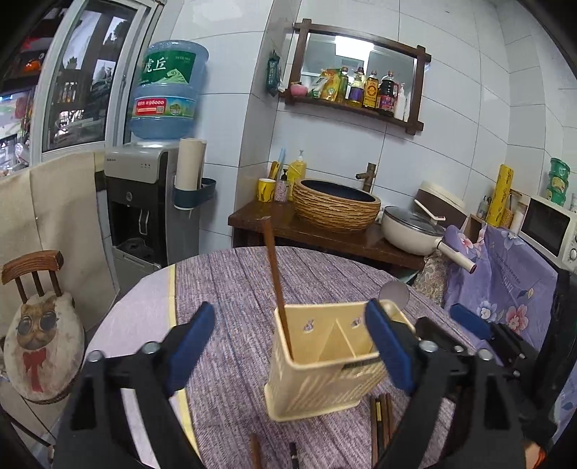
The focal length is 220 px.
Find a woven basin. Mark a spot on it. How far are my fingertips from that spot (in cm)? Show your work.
Where the fingertips would meet: pixel (288, 300), depth ≈ 13.1 cm
Woven basin: pixel (333, 207), depth ≈ 77.2 cm
Ahead = object depth - fingertip depth = 77.2 - 13.1 = 64.1 cm
Right of the fingertips ≈ 15.9 cm
Down from the fingertips ≈ -15.9 cm
Distance = √(ahead² + right² + down²) = √(64.1² + 15.9² + (-15.9)²) = 67.9 cm
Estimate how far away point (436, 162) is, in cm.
98.0
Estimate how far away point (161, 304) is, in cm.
34.7
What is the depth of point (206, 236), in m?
0.950
